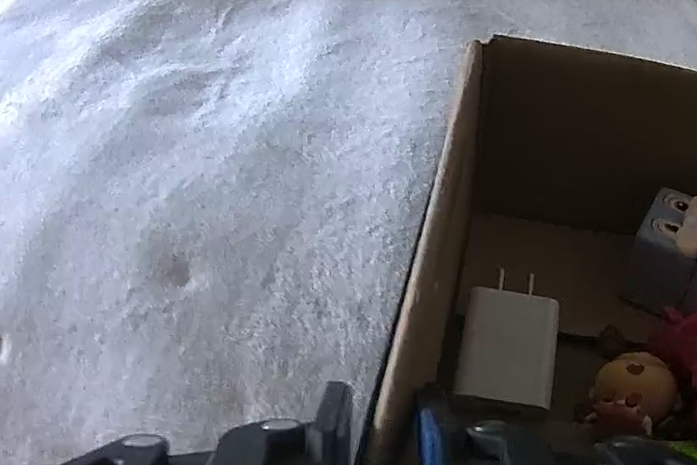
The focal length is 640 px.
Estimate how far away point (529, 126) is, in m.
0.246
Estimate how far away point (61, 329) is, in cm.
25.7
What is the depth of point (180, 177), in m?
0.332
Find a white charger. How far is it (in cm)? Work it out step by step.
Position in the image: (505, 368)
Opposite edges: (463, 334), (555, 348)
Span in the image = sqrt((555 - 463)^2 + (348 - 334)^2) = 93 px
Physical span ≈ 3.2 cm
Depth = focal length * physical span / span in the image = 640 * 3.2 / 93 = 22.0 cm
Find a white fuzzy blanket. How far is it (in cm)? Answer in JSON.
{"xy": [21, 225], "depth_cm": 31.2}
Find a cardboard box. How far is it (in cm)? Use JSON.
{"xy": [562, 140], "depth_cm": 24.6}
